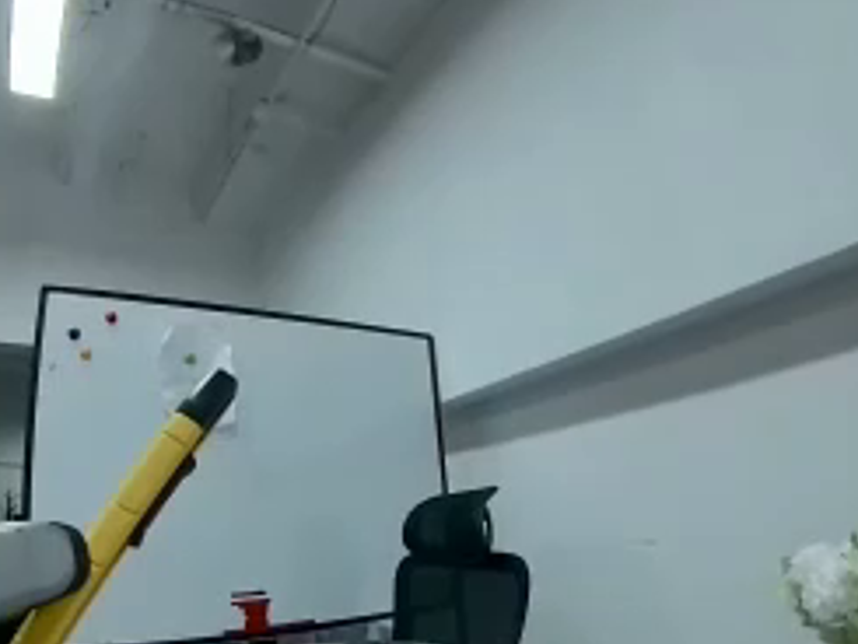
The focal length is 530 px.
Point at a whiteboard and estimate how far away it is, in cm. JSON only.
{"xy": [309, 474], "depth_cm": 144.9}
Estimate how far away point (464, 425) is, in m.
1.879
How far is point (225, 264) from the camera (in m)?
3.358
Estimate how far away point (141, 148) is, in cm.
286.7
